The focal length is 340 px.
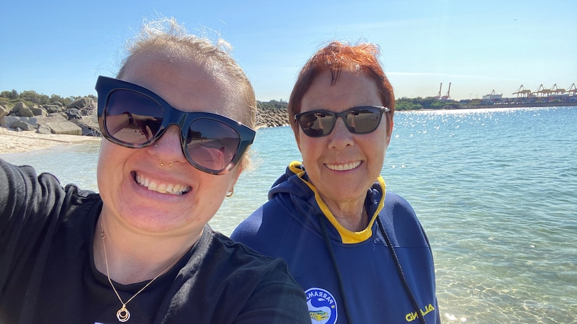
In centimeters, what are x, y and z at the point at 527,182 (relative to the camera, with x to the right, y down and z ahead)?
(742, 62, 1060)

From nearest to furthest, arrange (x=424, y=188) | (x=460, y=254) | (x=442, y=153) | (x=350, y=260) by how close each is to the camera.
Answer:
(x=350, y=260) < (x=460, y=254) < (x=424, y=188) < (x=442, y=153)

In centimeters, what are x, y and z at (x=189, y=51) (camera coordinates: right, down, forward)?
(-40, -44, 137)

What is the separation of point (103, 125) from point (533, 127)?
43.7 metres

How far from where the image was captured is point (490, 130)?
35.3m

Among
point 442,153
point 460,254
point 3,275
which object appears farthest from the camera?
point 442,153

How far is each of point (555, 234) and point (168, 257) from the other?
24.4ft

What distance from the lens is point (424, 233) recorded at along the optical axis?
2262mm

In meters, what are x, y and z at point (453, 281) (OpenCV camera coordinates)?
(2.33, 1.70, 4.84)

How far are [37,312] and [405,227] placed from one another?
6.32 feet

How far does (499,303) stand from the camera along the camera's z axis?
4.32m

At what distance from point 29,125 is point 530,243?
29248mm

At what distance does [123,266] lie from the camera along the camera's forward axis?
1.35 metres

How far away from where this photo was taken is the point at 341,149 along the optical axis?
2.01 meters

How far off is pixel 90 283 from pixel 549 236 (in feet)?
24.7

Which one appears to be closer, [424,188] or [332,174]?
[332,174]

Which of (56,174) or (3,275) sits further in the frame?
(56,174)

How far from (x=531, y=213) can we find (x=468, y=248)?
2947 mm

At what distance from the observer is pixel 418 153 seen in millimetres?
19625

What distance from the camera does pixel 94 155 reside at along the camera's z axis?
16094 millimetres

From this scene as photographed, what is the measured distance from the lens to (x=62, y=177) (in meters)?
10.8

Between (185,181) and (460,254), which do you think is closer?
(185,181)

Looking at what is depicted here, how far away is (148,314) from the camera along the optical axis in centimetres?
117
